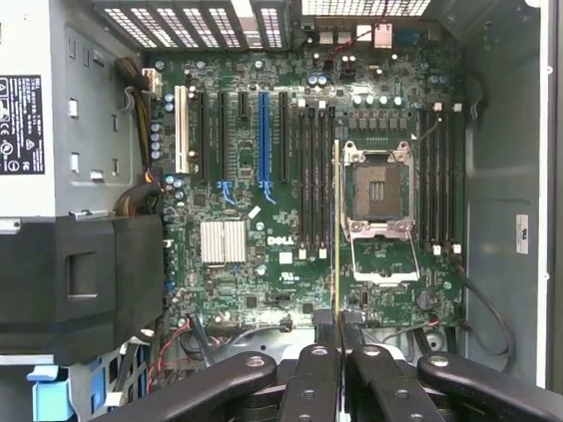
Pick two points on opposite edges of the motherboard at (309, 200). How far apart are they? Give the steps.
True size: about 28.3 cm
Edge pixels: (305, 43), (312, 317)
Apparent size = sqrt((312 - 305)^2 + (317 - 43)^2) = 274 px
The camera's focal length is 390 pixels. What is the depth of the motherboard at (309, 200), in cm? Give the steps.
Depth = focal length * true size / apparent size = 390 * 28.3 / 274 = 40.3 cm
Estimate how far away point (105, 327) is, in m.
0.284
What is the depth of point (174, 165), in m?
0.398
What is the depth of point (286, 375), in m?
0.102
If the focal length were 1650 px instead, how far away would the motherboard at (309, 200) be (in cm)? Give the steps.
Depth = focal length * true size / apparent size = 1650 * 28.3 / 274 = 170.4 cm
